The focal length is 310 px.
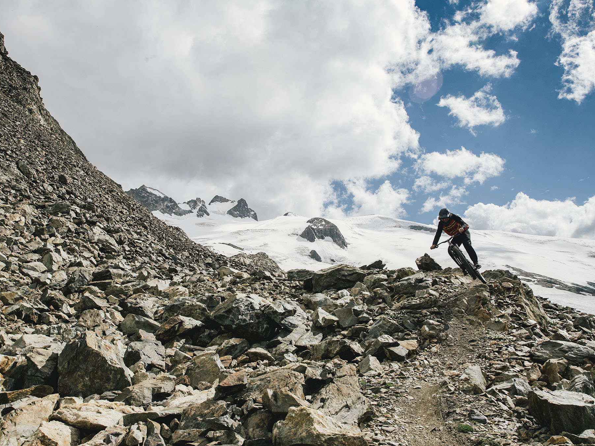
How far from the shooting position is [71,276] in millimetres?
11490

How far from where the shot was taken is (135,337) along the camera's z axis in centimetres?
860

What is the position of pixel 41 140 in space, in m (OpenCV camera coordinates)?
(-22.07, -7.05, 25.43)

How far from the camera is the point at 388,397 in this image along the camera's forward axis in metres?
5.51

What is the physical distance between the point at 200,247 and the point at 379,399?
2266 cm

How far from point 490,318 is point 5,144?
29.5 metres

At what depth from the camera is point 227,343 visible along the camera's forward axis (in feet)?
28.6

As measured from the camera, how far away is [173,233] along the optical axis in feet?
85.7

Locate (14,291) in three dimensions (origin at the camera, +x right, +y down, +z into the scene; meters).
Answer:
(-8.69, 2.12, 9.02)

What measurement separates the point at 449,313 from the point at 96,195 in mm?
25006

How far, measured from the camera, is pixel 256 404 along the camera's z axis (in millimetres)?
4640

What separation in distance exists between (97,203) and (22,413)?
68.6ft

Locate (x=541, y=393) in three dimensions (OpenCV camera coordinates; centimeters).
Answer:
(355, 249, 462)

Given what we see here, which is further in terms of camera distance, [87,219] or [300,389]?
[87,219]

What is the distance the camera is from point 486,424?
14.8 feet

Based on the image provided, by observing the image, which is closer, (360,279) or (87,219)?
(360,279)

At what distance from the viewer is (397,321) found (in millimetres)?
9070

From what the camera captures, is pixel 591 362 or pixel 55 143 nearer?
pixel 591 362

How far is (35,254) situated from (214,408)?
41.9 ft

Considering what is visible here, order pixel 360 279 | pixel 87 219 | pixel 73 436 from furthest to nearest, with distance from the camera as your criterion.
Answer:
pixel 87 219
pixel 360 279
pixel 73 436

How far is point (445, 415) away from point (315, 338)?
432 cm

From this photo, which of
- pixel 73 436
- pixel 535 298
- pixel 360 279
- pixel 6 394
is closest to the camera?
pixel 73 436

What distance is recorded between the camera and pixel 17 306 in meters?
8.21
